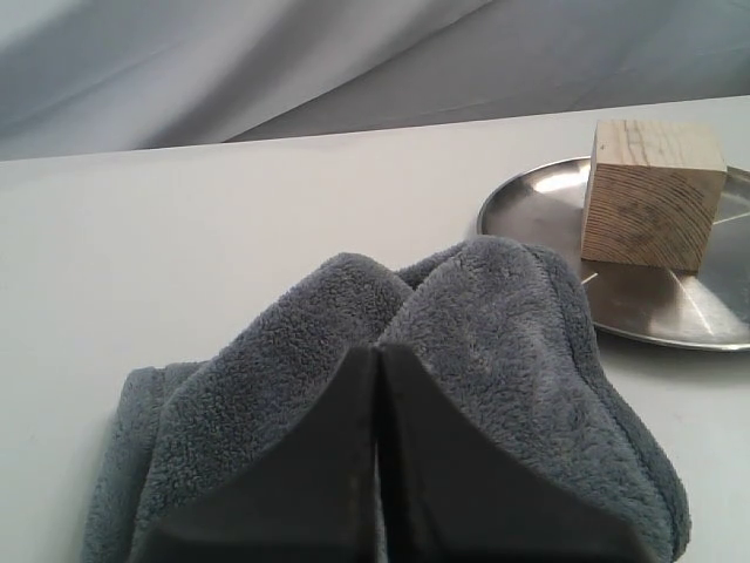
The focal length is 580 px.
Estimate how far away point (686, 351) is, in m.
0.344
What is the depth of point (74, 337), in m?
0.418
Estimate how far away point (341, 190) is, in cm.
56.7
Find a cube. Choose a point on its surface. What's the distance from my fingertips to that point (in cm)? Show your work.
Where the fingertips would meet: pixel (380, 409), depth: about 12.0 cm
Cube: pixel (648, 194), depth: about 38.8 cm
Ahead = object depth - fingertip depth = 38.8 - 12.0 = 26.8 cm
Right of the fingertips: about 18.2 cm
Down from the fingertips: about -7.3 cm
Total distance = sqrt(ahead^2 + right^2 + down^2) = sqrt(26.8^2 + 18.2^2 + (-7.3)^2) = 33.2 cm
